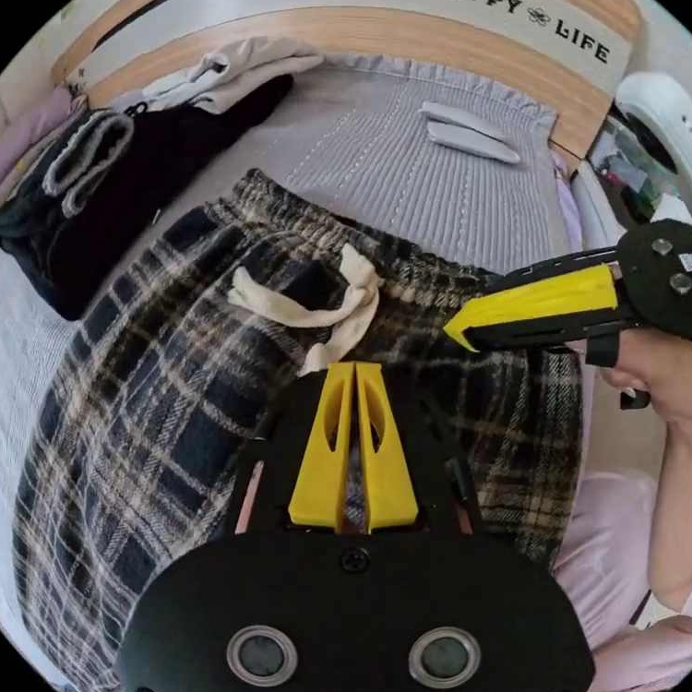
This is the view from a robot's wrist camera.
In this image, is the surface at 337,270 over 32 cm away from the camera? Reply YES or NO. NO
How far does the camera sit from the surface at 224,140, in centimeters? ~30.5 cm
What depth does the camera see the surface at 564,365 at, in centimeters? ~16.2 cm
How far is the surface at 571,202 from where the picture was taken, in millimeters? ~278 mm
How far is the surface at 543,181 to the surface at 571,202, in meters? ~0.057 m
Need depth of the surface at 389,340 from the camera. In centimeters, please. ~18.1 cm
